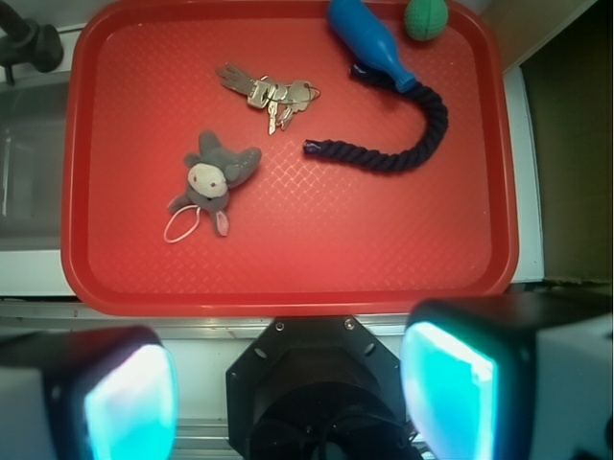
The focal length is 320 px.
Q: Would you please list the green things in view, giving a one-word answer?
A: Ball
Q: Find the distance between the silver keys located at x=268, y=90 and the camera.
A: 286 mm
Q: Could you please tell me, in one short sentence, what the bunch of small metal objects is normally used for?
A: They are normally used to open and close locks.
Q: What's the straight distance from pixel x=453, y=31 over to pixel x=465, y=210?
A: 184 mm
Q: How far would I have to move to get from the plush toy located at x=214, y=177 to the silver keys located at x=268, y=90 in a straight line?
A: 102 mm
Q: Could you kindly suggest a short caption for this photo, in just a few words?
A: Assorted small items on a red tray
